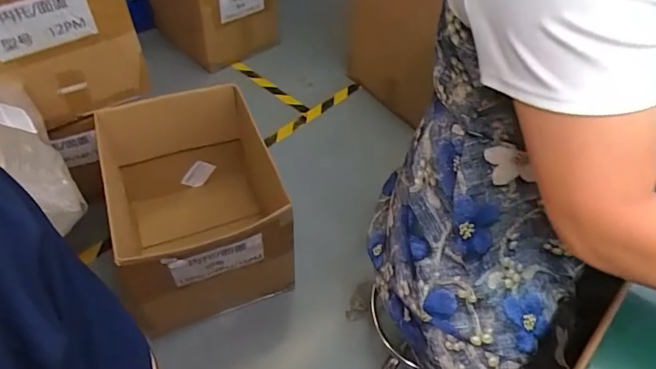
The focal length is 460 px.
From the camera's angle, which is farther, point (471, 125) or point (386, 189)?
point (386, 189)

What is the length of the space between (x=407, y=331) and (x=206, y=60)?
1406mm

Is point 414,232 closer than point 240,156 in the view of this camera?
Yes

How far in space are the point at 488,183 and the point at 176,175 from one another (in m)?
0.99

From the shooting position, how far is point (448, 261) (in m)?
0.65

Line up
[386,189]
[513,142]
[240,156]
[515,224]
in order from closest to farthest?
1. [513,142]
2. [515,224]
3. [386,189]
4. [240,156]

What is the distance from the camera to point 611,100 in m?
0.37

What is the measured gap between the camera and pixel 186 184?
53.46 inches

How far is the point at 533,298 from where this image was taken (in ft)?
2.02

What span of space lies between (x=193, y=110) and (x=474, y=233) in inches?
34.04

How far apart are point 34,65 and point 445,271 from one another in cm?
90.2

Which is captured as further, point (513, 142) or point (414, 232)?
point (414, 232)

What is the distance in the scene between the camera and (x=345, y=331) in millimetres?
1288

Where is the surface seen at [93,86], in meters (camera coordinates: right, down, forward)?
(-0.519, -0.217, 1.012)

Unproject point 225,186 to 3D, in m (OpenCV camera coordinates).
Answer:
(-0.299, 0.004, 1.331)

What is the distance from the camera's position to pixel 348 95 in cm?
171.1

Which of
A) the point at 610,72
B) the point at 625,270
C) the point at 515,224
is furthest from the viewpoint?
the point at 515,224

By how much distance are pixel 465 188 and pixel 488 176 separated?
1.26 inches

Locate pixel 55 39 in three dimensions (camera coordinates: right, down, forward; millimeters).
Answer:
(-533, -284, 895)

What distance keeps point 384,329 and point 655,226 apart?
825 mm

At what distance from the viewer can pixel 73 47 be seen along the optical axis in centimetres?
94.3

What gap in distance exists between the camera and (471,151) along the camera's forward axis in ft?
1.84

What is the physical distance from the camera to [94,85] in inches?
39.88
